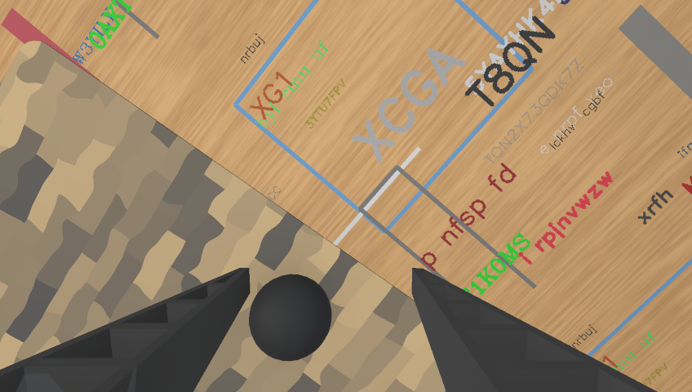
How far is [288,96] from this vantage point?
171 mm

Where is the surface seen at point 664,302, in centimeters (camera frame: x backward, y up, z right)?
(-18.0, -5.7, 17.0)

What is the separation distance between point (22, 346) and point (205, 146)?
6.36 inches

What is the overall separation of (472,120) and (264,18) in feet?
0.376

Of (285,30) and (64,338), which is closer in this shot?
(285,30)

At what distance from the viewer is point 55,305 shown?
191 millimetres

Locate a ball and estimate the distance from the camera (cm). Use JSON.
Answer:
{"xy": [290, 317], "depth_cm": 14.7}

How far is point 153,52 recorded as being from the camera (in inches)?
6.70

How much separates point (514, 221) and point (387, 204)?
0.220 ft

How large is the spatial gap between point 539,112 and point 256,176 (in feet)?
0.483

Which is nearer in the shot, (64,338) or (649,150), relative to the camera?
(649,150)

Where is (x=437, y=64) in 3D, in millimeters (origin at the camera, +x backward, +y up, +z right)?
(-166, 65, 45)

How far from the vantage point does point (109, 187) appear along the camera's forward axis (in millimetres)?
180

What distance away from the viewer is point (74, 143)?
17.7 cm

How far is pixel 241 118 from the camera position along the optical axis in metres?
0.173

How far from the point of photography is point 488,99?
0.551 ft

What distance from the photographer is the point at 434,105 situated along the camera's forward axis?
0.556 ft
